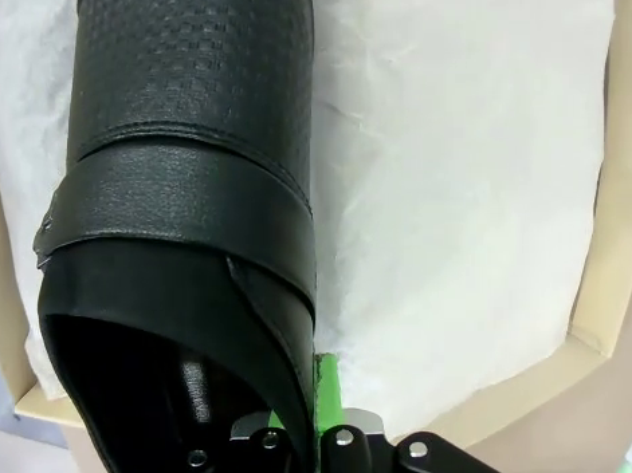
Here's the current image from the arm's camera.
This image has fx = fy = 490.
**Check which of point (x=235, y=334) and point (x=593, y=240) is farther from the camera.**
Point (x=593, y=240).

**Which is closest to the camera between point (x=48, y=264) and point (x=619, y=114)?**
Point (x=48, y=264).

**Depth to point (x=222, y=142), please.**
10.1 centimetres.

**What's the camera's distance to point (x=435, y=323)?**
24.1 centimetres.

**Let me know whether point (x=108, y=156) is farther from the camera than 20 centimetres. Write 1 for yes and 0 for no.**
0

